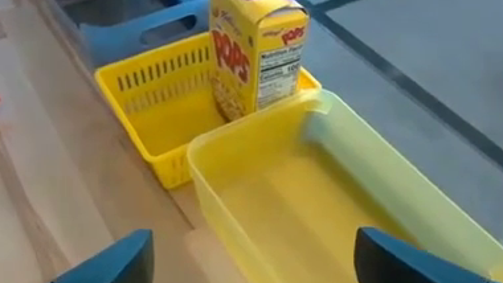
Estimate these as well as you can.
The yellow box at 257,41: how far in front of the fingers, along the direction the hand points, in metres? 0.201 m
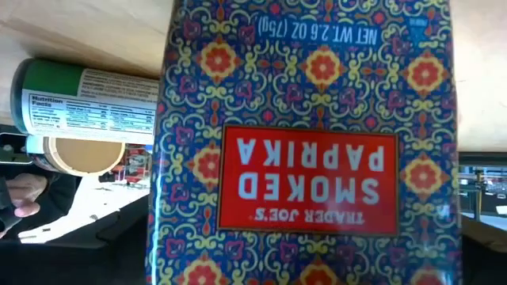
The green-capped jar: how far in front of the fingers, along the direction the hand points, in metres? 0.012 m
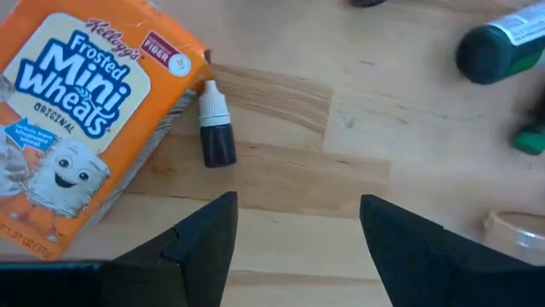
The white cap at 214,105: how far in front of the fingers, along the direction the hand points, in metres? 0.054 m
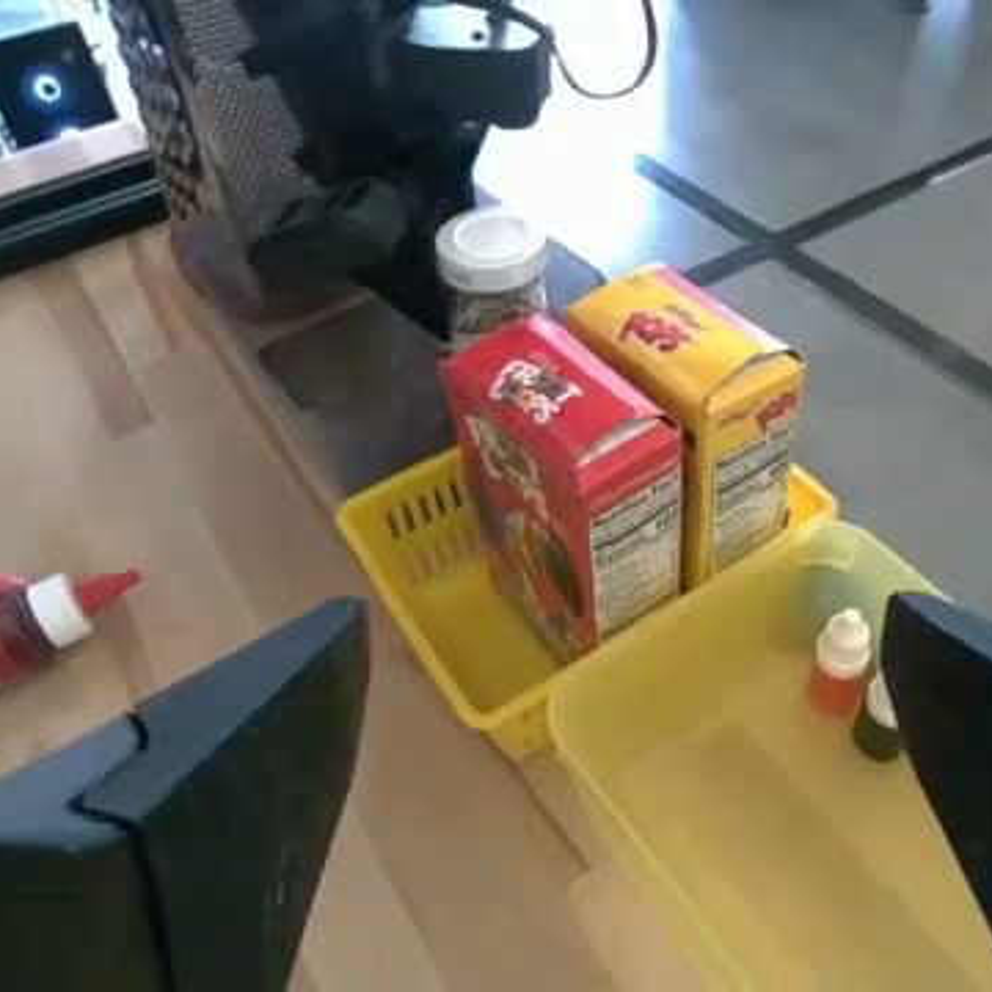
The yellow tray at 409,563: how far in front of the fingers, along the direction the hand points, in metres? 0.232 m
